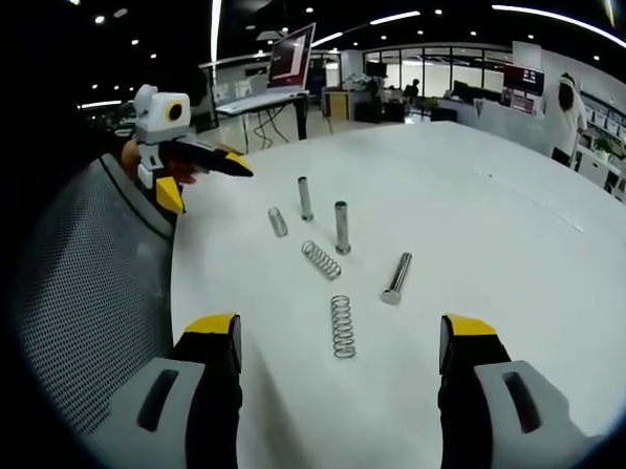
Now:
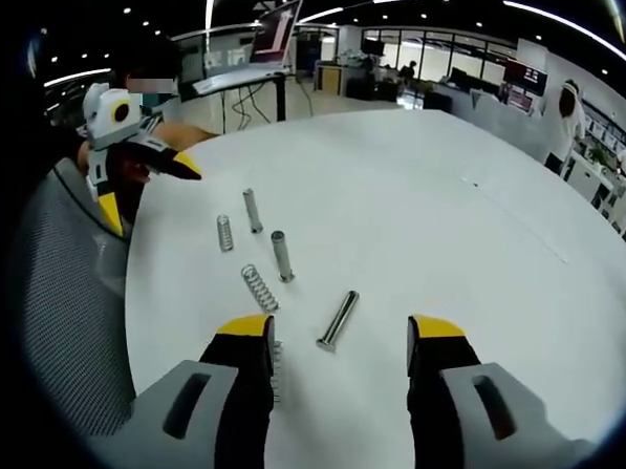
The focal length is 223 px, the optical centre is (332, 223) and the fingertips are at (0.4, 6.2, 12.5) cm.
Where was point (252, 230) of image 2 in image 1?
[303, 218]
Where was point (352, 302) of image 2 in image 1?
[407, 260]
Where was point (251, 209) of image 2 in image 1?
[304, 196]
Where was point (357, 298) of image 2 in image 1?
[410, 257]
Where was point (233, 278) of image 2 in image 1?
[289, 258]
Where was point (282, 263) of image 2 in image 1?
[342, 237]
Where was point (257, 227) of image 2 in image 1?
[308, 215]
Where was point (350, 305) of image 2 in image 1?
[406, 262]
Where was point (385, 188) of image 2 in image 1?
[413, 183]
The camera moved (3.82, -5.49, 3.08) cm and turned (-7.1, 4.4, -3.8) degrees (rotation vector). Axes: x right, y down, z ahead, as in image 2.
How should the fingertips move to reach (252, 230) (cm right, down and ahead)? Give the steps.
In image 1: (303, 218)
Lens distortion: small
With the camera's turn undone = (303, 218) rotated by (7.1, -4.4, 3.8) degrees = (286, 187)
Disparity in y = 187 − 230 = -43 px
Pixels from centre = 187 − 223 = -36 px
Depth = (focal length × move down − pixels from centre × move ahead) ÷ disparity = (223 × (-5.49) − (-36) × 3.08) ÷ (-43) = (-1224.27 − (-110.88)) ÷ (-43) = -1113.39 ÷ (-43) = 25.9 cm
Right of the camera ≈ -9.8 cm
Down from the camera ≈ 0.9 cm
From the fingertips = (right, down, depth) − fingertips = (-9.8, 0.9, 25.9) − (0.4, 6.2, 12.5) = (-10.2, -5.3, 13.4) cm
Between the fingers? no
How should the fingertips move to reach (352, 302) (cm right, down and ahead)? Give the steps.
In image 1: (407, 260)
Lens distortion: small
With the camera's turn undone = (407, 260) rotated by (7.1, -4.4, 3.8) degrees = (386, 236)
Disparity in y = 236 − 302 = -66 px
Pixels from centre = 236 − 223 = 13 px
Depth = (focal length × move down − pixels from centre × move ahead) ÷ disparity = (223 × (-5.49) − 13 × 3.08) ÷ (-66) = (-1224.27 − 40.04) ÷ (-66) = -1264.31 ÷ (-66) = 19.2 cm
Right of the camera ≈ 1.8 cm
Down from the camera ≈ 7.1 cm
From the fingertips = (right, down, depth) − fingertips = (1.8, 7.1, 19.2) − (0.4, 6.2, 12.5) = (1.4, 0.9, 6.7) cm
Between the fingers? no
